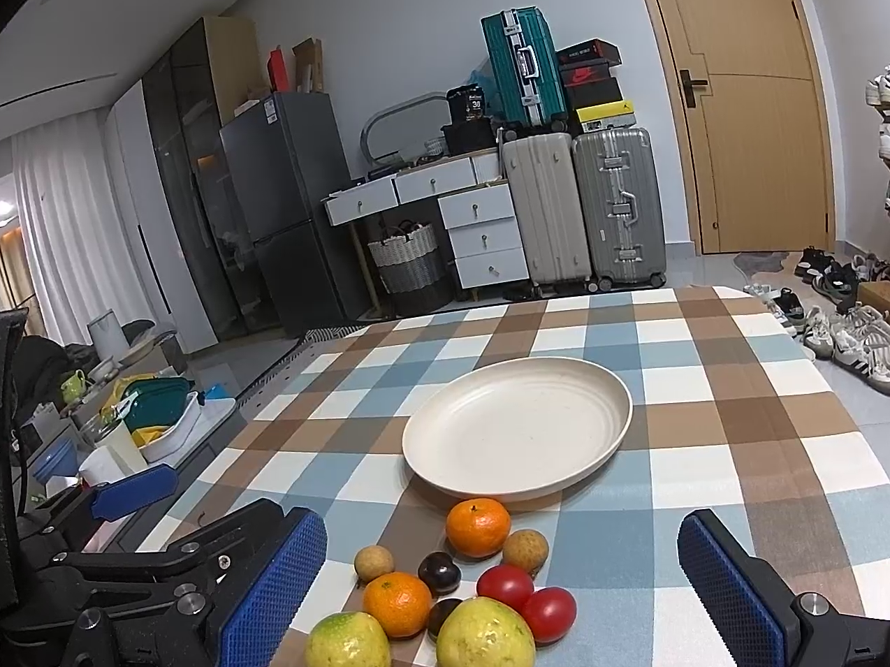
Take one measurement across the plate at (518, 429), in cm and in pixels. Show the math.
Physical size ≈ 19.4 cm
Edges: (403, 454), (631, 406)
Size in the image = sqrt((631 - 403)^2 + (454 - 406)^2) = 233 px
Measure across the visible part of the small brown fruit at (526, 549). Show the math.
Physical size ≈ 2.6 cm
Edges: (506, 540), (546, 559)
Size in the image = sqrt((546 - 506)^2 + (559 - 540)^2) = 44 px
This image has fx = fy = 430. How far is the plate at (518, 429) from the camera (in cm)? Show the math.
Distance = focal length * physical size / size in the image = 430 * 19.4 / 233 = 35.8 cm
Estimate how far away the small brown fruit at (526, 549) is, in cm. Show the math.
Distance = focal length * physical size / size in the image = 430 * 2.6 / 44 = 25.4 cm
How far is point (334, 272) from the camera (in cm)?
232.5
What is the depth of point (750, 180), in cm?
200.3
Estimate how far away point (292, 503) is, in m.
0.359
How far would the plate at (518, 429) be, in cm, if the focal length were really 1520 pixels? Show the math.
Distance = focal length * physical size / size in the image = 1520 * 19.4 / 233 = 126.6 cm
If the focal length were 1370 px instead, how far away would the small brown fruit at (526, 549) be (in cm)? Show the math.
Distance = focal length * physical size / size in the image = 1370 * 2.6 / 44 = 81.0 cm
